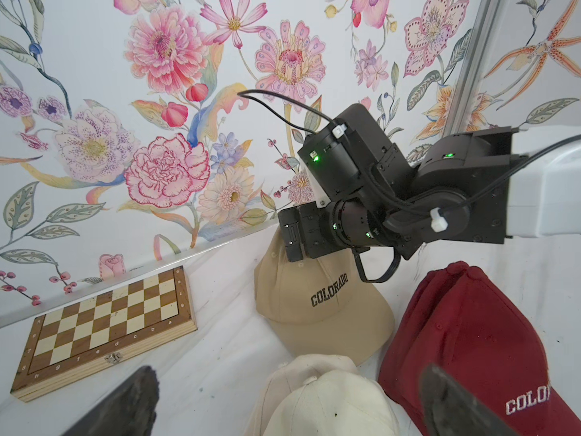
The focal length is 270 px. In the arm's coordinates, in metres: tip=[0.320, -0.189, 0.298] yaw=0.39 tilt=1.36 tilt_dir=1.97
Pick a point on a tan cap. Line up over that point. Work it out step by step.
Tan cap: pixel (326, 312)
Where the gripper would land: below the picture
Error right in the picture ≈ 0.043 m
Error up in the picture ≈ 0.209 m
Picture right, in the arm's axes = (cos(yaw), sin(yaw)) = (cos(0.39), sin(0.39)) = (0.925, 0.380)
Picture up, in the arm's axes = (-sin(yaw), cos(yaw)) = (-0.380, 0.925)
Move = error right * picture right + error up * picture up = 0.043 * (0.925, 0.380) + 0.209 * (-0.380, 0.925) = (-0.040, 0.210) m
New position = tip + move = (0.320, -0.189) + (-0.040, 0.210) = (0.280, 0.021) m
Length of the move = sqrt((-0.040)^2 + 0.210^2) = 0.214 m
Already lined up (within 0.02 m)? 0.214 >= 0.02, so no
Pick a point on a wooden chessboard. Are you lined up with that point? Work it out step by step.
Wooden chessboard: pixel (82, 337)
Where the gripper would land: below the picture
Error right in the picture ≈ -0.326 m
Error up in the picture ≈ 0.176 m
Picture right, in the arm's axes = (cos(yaw), sin(yaw)) = (cos(0.39), sin(0.39)) = (0.925, 0.380)
Picture up, in the arm's axes = (-sin(yaw), cos(yaw)) = (-0.380, 0.925)
Move = error right * picture right + error up * picture up = -0.326 * (0.925, 0.380) + 0.176 * (-0.380, 0.925) = (-0.368, 0.039) m
New position = tip + move = (0.320, -0.189) + (-0.368, 0.039) = (-0.048, -0.150) m
Length of the move = sqrt((-0.368)^2 + 0.039^2) = 0.370 m
Lined up (within 0.02 m)? 0.370 >= 0.02, so no
